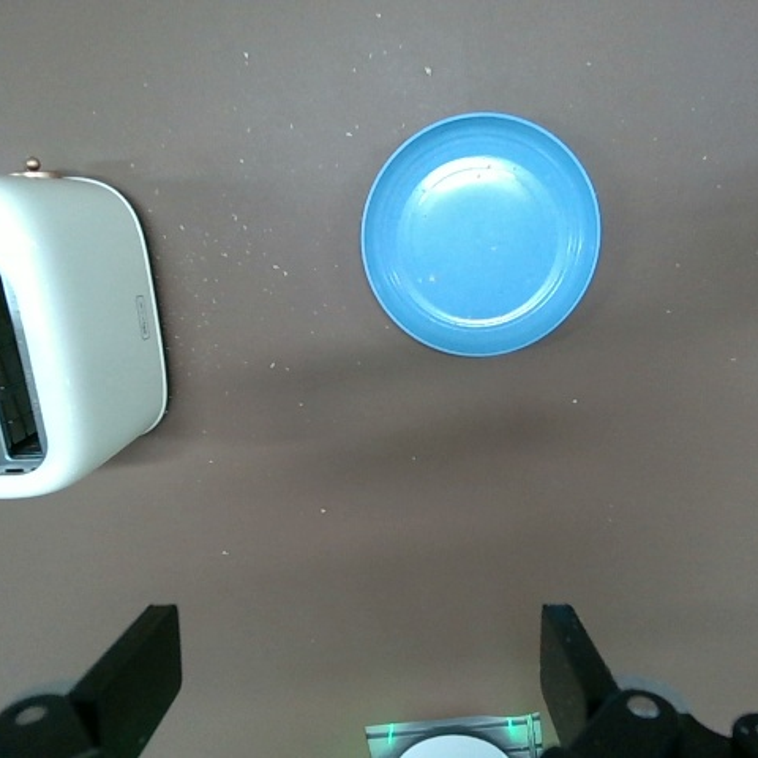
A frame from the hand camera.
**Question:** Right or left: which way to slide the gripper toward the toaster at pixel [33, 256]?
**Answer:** left

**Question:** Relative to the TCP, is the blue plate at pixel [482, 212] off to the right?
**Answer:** yes

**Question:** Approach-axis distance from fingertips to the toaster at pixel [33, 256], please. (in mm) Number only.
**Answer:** 238

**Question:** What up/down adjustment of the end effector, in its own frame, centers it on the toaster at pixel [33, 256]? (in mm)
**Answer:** up 125

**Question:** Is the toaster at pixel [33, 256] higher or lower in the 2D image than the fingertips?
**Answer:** higher

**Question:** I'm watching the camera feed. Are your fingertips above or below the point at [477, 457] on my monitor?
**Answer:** below

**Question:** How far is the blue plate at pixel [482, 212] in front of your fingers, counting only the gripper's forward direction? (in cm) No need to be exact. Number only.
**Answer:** 37

